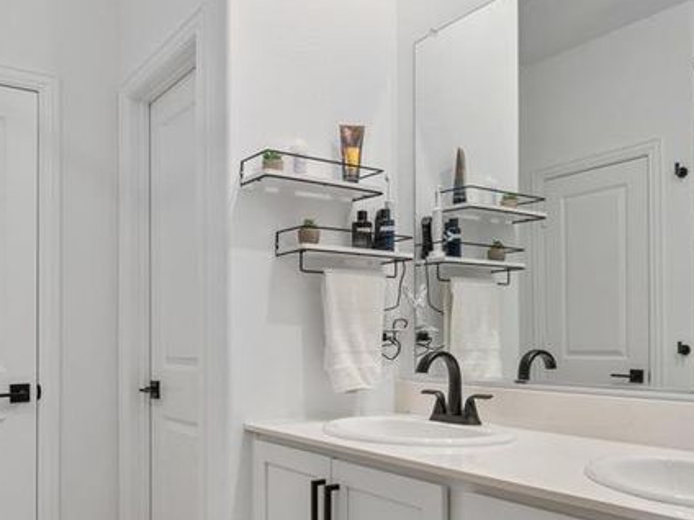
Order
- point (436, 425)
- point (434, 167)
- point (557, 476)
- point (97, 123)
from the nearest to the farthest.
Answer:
point (557, 476)
point (436, 425)
point (434, 167)
point (97, 123)

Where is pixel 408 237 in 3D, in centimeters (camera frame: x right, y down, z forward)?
(19, -6, 231)

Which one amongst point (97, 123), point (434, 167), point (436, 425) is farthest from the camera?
point (97, 123)

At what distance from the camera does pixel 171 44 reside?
2.39 meters

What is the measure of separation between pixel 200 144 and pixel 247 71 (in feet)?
0.85

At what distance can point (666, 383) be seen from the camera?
1643mm

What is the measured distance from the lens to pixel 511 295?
2040mm

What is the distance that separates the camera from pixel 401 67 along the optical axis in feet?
8.06

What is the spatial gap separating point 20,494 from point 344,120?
1742 mm

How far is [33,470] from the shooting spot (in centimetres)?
247

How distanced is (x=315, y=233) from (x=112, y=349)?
113 cm

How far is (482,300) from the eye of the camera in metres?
2.13

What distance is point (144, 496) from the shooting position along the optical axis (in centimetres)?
262

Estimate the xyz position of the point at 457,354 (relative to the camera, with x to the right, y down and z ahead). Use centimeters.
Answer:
(33, 29, 218)

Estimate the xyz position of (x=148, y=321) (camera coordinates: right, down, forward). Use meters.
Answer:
(-0.78, 0.24, 2.71)

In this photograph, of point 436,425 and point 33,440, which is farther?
point 33,440

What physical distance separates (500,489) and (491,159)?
3.78ft

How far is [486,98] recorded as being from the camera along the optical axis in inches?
85.6

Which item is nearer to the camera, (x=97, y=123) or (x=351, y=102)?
(x=351, y=102)

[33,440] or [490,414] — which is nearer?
[490,414]

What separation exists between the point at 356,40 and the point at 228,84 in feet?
1.73

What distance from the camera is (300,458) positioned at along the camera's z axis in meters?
1.73

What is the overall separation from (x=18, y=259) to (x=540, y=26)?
188cm
